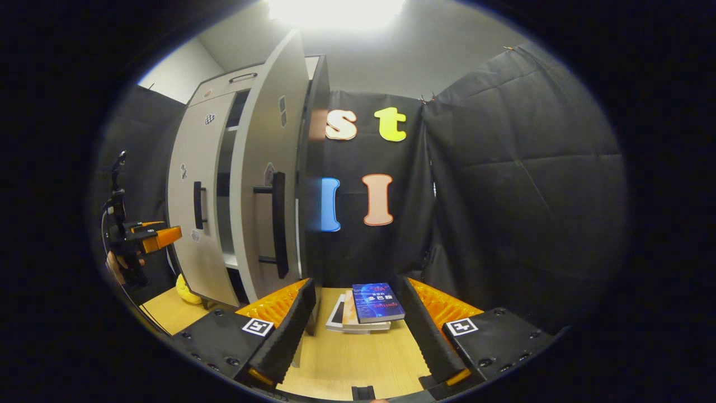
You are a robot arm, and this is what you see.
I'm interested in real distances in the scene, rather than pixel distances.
**Please estimate how far point (x=406, y=270) lies from point (x=390, y=207).**
approximately 19 inches

**depth from camera for point (x=372, y=235)**
approximately 41 inches

**Which is farther from the spot the photo was taken from, point (x=273, y=103) or point (x=406, y=270)?**
point (x=406, y=270)

**Need the farther of point (x=442, y=330) and point (x=390, y=207) from the camera.**
point (x=390, y=207)

**In this picture, how far from the camera is point (x=425, y=139)?**
approximately 42 inches

